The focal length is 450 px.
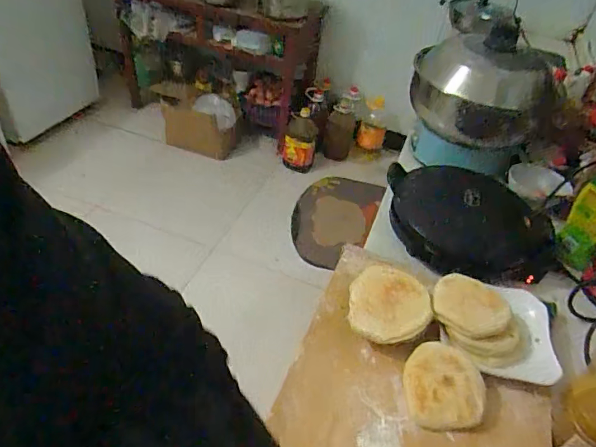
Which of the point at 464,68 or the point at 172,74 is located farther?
the point at 172,74

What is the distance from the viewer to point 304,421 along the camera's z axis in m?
0.607

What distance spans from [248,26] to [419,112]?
1.122m

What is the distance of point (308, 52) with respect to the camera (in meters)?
2.158

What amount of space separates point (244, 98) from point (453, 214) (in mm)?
1744

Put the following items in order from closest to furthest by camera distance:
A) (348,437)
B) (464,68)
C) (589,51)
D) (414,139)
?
(348,437) → (464,68) → (414,139) → (589,51)

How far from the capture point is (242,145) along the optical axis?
252.6 centimetres

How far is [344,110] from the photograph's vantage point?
2.376 meters

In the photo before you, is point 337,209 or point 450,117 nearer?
point 450,117

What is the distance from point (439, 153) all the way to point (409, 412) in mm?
706

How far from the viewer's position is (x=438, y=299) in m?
0.717

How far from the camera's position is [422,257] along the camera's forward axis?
2.981 feet

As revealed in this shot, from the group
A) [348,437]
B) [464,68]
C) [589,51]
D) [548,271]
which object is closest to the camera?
[348,437]

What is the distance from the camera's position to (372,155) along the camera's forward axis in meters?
2.517

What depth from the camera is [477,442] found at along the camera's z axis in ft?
1.986

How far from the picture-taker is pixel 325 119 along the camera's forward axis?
2423 mm

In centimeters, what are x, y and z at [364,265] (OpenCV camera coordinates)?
(11.9, 7.5, 81.0)

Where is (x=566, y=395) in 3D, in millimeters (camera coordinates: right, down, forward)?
(380, 244, 638)

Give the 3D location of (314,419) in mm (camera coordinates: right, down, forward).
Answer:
(22, 266, 608)

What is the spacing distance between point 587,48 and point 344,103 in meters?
1.167

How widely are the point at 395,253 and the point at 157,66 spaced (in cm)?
207.0

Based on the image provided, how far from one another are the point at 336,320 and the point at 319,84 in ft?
5.867

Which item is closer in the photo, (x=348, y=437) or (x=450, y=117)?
(x=348, y=437)
